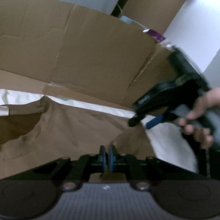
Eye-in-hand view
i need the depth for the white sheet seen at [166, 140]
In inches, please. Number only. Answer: 12.4
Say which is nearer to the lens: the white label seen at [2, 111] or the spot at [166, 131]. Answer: white label seen at [2, 111]
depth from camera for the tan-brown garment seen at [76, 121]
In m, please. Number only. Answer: 0.228
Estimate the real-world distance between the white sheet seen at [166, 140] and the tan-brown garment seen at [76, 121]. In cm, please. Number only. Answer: 24.4
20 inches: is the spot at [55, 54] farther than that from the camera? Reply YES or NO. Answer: NO
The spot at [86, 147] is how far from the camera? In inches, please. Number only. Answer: 7.9
